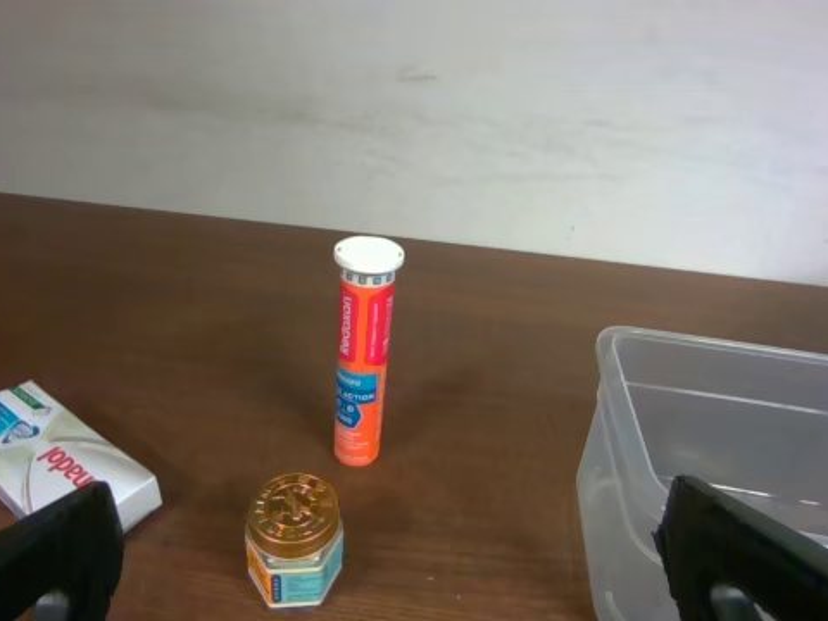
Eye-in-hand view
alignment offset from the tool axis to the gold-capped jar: left 4 centimetres / down 11 centimetres
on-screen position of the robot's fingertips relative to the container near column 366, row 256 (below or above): below
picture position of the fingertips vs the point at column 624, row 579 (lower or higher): higher
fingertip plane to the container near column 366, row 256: 19 centimetres
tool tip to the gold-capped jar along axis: 10 centimetres
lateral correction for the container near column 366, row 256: left
